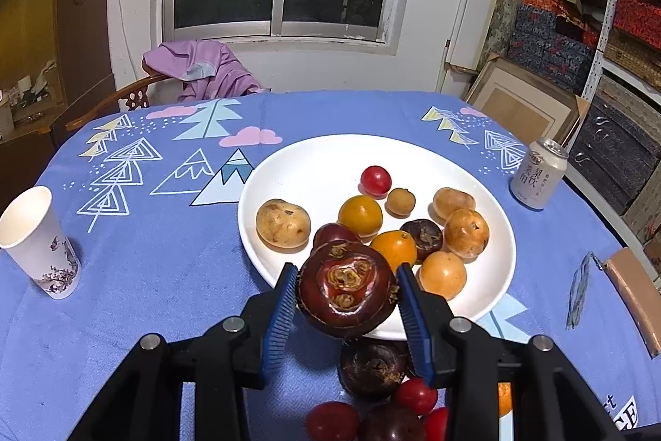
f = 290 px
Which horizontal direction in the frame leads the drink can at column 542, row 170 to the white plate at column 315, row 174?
left
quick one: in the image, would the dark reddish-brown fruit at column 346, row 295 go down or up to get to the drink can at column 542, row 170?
up
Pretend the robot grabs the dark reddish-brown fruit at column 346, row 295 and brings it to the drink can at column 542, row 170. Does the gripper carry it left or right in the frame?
right
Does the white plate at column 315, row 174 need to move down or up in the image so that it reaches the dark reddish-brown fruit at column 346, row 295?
down
